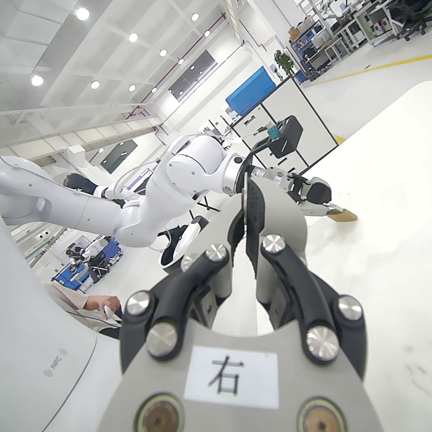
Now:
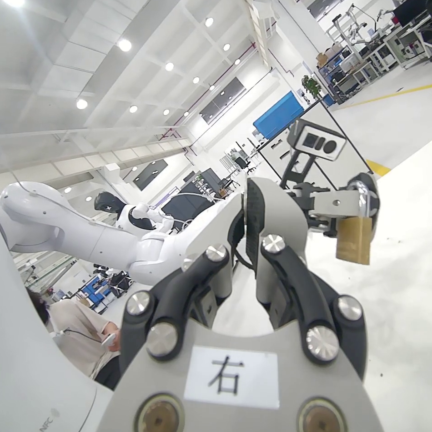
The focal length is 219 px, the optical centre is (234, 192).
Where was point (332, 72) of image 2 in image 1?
[304, 48]
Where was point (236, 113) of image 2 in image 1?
[207, 89]
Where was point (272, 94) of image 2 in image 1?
[244, 69]
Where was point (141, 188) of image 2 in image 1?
[110, 171]
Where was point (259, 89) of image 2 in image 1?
[231, 64]
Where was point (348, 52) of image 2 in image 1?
[320, 26]
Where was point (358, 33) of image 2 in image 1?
[330, 7]
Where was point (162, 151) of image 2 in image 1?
[130, 130]
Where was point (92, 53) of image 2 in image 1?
[46, 23]
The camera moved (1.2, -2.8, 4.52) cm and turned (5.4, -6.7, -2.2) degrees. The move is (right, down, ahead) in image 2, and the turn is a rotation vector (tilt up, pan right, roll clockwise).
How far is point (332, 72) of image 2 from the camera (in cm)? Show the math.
In image 1: (304, 48)
Lens distortion: small
Corrected for the turn = (304, 48) rotated by (-5.4, 6.7, 2.2) degrees = (334, 73)
Disparity in x = 334 - 332 = 2 px, too small to triangulate
Depth: about 470.9 cm
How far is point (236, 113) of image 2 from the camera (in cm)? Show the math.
In image 1: (207, 89)
Lens distortion: small
Corrected for the turn = (207, 89) rotated by (-5.4, 6.7, 2.2) degrees = (237, 113)
Disparity in x = 237 - 236 = 1 px, too small to triangulate
Depth: about 578.7 cm
